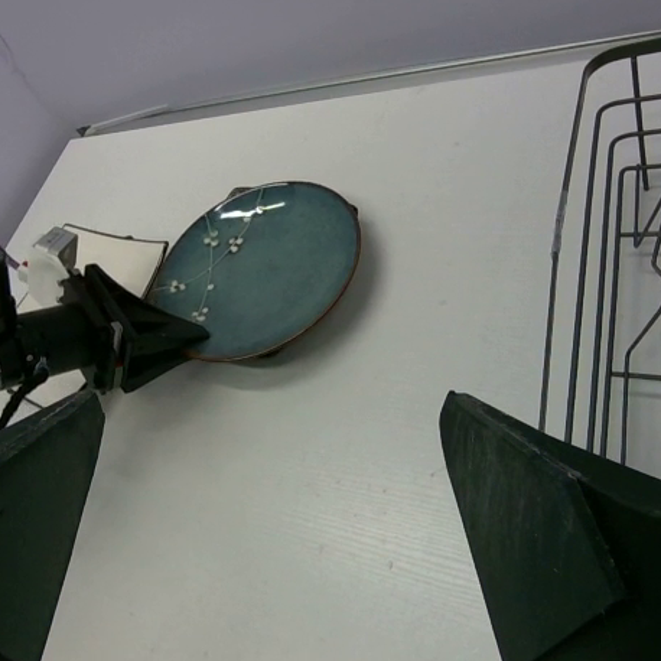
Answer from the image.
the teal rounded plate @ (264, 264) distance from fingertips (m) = 0.411
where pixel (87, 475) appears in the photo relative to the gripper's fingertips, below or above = below
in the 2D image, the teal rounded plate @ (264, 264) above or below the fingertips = above
